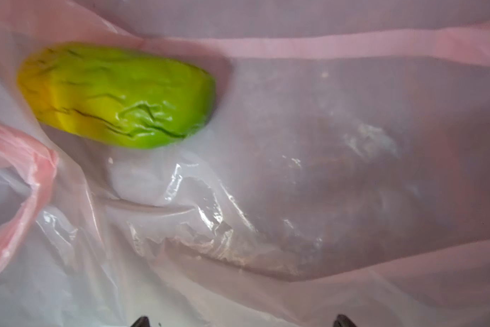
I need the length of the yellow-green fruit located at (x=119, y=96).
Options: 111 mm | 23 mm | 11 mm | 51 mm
111 mm
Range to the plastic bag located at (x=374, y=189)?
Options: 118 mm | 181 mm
118 mm
